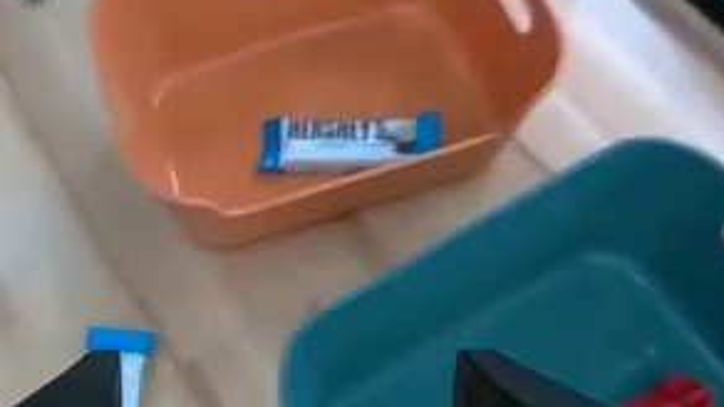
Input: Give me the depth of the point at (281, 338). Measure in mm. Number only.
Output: 387
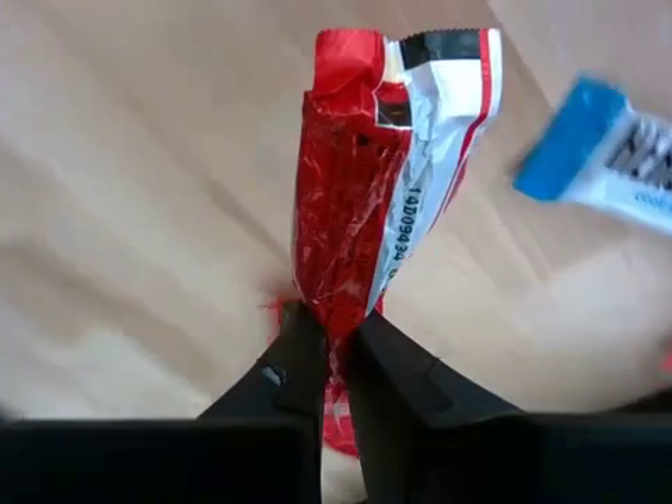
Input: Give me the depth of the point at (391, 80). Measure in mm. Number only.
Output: 66
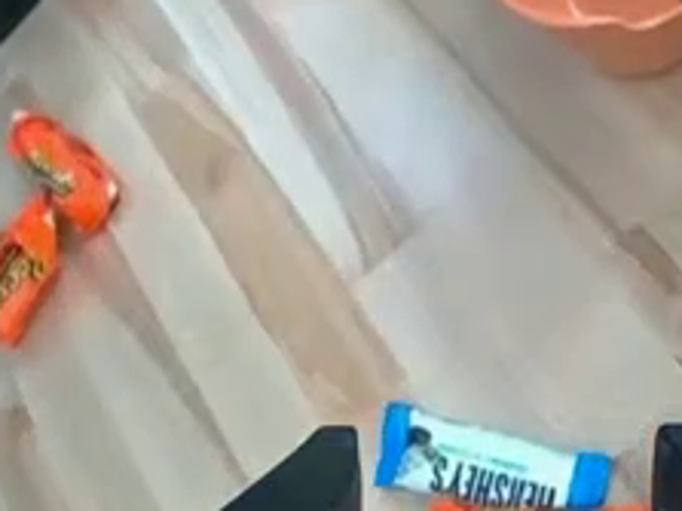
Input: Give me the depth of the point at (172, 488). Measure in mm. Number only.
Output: 455
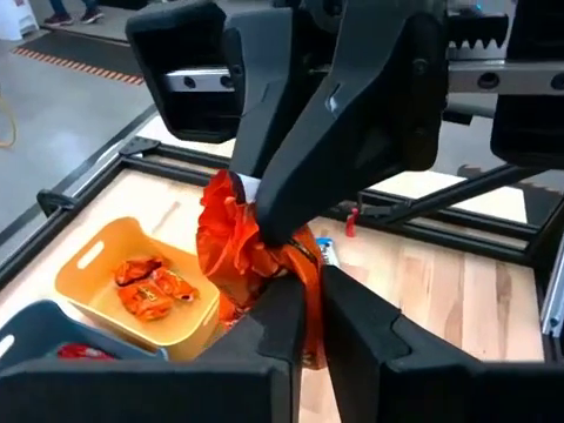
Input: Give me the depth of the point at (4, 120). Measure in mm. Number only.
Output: 2507
